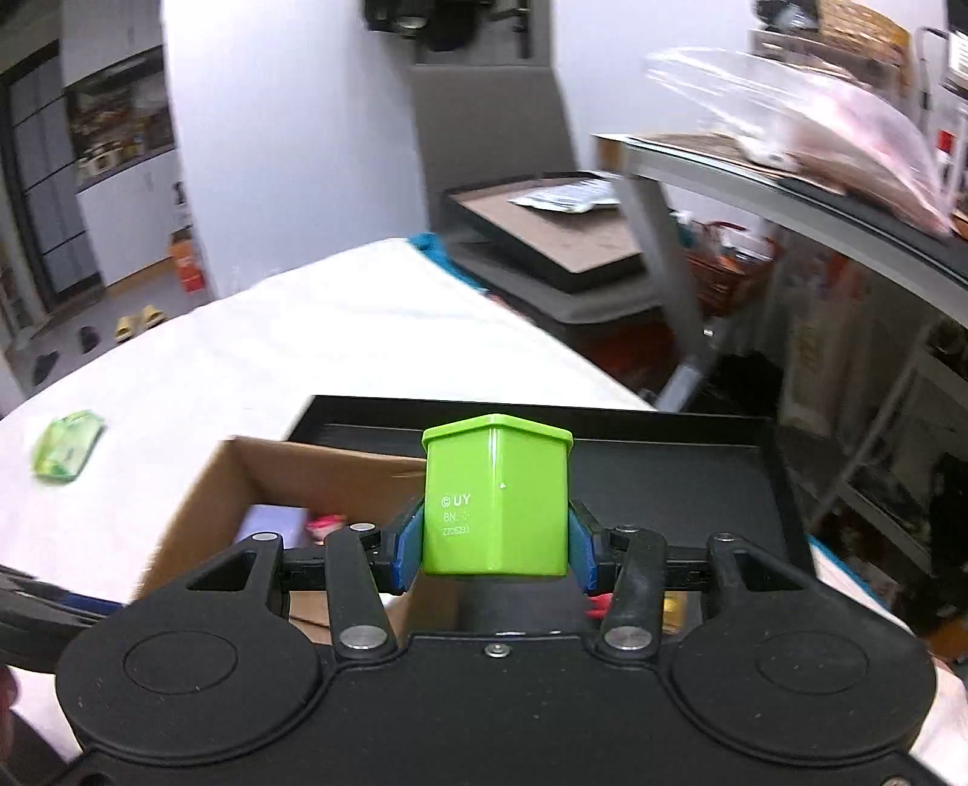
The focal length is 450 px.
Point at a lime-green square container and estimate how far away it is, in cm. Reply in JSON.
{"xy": [495, 503], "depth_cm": 11.4}
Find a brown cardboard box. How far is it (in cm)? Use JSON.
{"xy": [364, 487], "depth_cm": 25.7}
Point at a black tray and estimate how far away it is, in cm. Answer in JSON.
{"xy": [687, 479], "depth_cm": 33.4}
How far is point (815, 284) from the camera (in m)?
0.504
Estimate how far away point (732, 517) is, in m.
0.303
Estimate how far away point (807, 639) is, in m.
0.047
